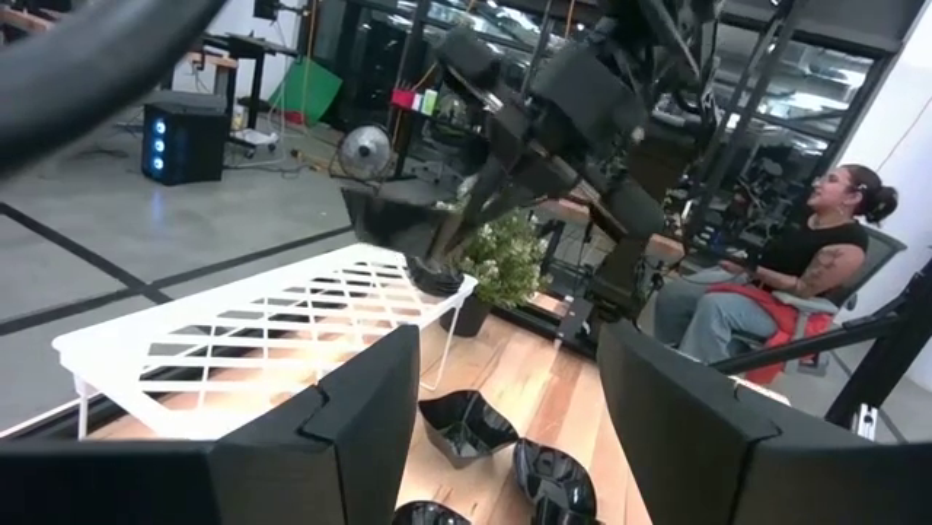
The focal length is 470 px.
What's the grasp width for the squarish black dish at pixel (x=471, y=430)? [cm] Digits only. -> 7.6
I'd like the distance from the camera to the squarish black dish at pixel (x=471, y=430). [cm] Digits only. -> 49.6
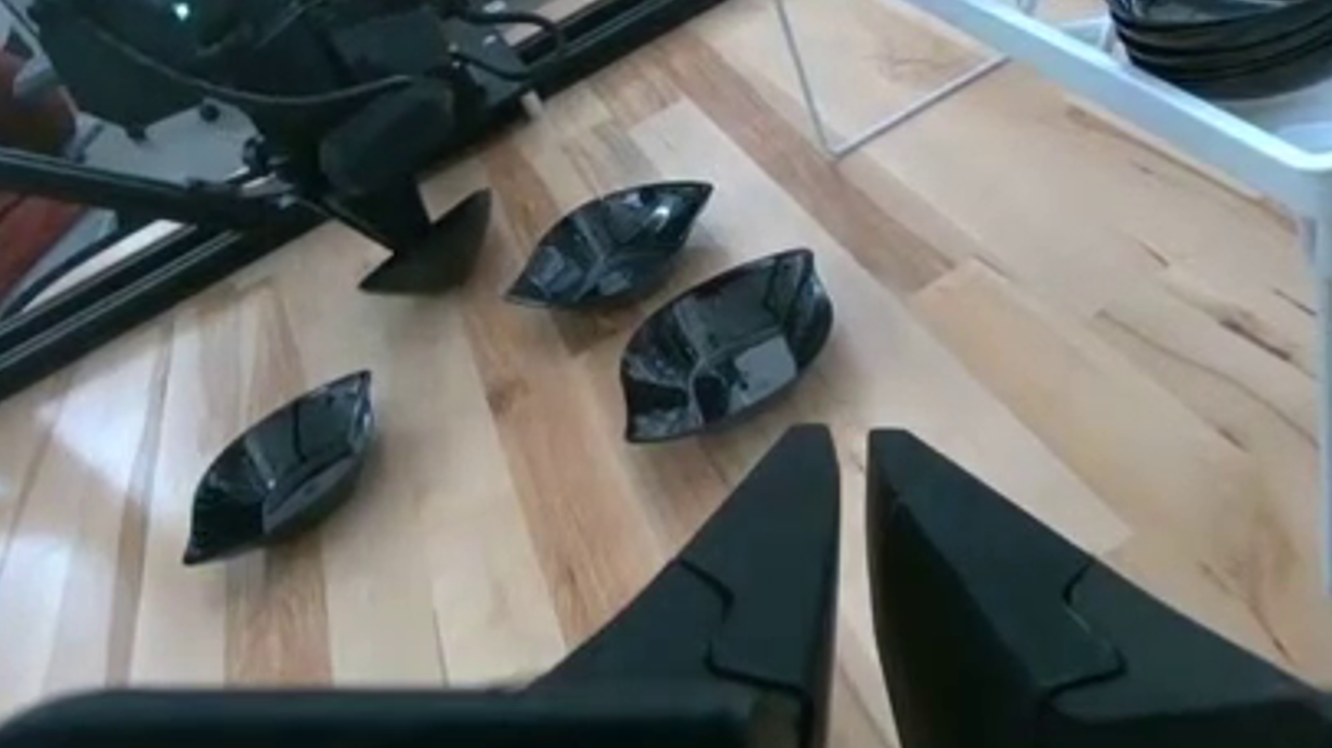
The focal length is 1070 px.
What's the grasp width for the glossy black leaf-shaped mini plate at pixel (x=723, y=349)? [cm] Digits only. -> 8.9
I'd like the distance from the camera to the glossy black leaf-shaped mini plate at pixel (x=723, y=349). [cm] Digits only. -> 42.4
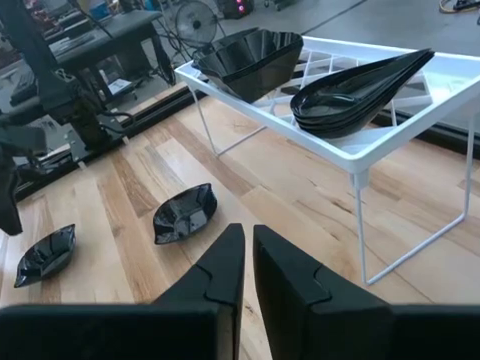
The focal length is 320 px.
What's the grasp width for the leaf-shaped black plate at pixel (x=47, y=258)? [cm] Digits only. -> 8.7
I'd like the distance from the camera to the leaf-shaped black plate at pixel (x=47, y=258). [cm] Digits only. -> 45.3
